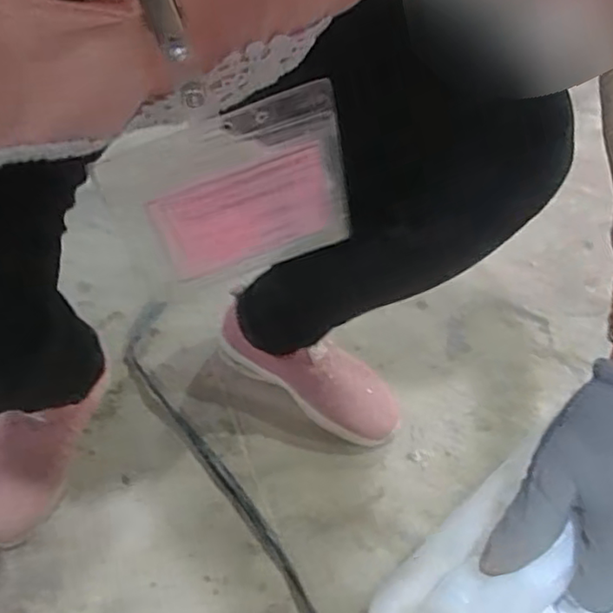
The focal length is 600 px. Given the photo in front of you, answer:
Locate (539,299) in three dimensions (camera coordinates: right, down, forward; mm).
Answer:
(327, -9, 858)

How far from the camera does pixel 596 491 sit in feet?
0.850

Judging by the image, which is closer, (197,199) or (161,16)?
(161,16)

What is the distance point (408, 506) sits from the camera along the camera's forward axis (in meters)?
0.613

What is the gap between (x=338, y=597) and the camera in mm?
541

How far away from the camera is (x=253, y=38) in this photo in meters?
0.259

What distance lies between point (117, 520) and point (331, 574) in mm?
215

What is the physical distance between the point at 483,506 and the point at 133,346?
1.632ft

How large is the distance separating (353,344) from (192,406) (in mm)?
226

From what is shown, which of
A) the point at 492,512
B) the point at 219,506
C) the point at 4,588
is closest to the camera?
the point at 492,512

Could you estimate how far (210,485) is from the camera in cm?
60.6

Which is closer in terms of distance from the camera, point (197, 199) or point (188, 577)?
point (197, 199)

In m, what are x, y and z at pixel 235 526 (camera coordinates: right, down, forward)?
(-0.070, 0.217, 0.579)

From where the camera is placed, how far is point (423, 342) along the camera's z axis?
788mm

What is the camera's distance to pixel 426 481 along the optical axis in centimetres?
63.6

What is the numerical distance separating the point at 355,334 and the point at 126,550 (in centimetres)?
38.3

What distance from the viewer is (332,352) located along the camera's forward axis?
26.34 inches

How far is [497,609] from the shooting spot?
0.287 m

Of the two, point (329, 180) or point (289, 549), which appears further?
point (289, 549)

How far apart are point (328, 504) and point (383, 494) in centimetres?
5.8

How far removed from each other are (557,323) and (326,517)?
0.436 meters

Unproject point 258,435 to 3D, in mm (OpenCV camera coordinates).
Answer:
(-53, 142, 652)

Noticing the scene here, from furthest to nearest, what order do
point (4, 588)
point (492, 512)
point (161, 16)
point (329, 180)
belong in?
point (4, 588)
point (492, 512)
point (329, 180)
point (161, 16)
